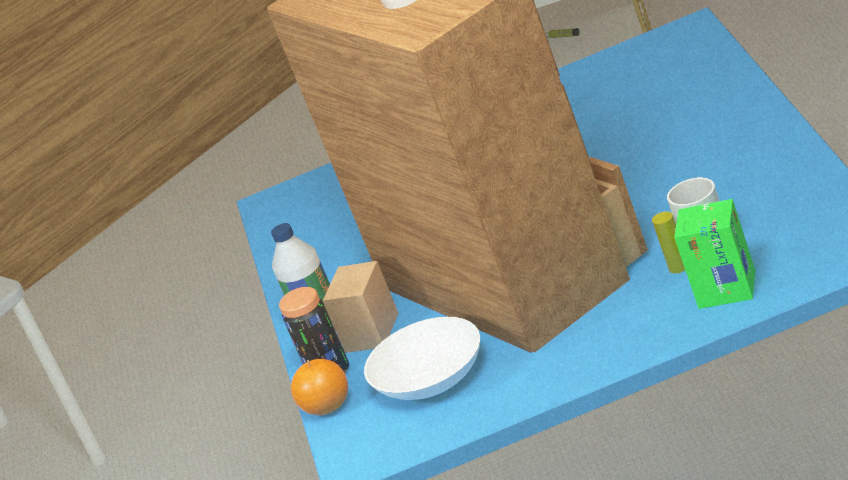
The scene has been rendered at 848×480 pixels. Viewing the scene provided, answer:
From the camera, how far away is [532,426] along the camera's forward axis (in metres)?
2.995

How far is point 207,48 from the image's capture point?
5.936 metres

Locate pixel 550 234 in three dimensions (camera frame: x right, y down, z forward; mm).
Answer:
(170, -7, 3076)

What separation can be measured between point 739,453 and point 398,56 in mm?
1528

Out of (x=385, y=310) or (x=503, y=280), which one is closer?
(x=503, y=280)

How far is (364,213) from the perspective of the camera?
3.286m

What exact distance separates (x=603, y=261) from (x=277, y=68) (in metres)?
3.069

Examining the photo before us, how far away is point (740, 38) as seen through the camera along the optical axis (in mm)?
5516

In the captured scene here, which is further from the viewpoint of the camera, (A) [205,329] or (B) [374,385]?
(A) [205,329]

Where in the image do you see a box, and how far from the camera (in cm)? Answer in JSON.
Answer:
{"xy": [360, 306], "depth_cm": 321.5}

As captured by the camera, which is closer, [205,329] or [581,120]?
[581,120]

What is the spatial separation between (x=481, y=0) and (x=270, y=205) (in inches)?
34.91

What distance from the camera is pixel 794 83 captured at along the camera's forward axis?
5245 mm

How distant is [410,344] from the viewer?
3.189 meters

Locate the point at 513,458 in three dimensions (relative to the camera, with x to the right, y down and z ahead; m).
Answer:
(0.172, 0.419, 4.398)

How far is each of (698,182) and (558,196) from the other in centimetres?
21.0

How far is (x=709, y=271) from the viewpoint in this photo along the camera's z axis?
3.027m

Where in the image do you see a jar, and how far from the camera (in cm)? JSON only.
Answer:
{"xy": [311, 327], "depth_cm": 316.5}

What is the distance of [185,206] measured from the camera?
5760mm
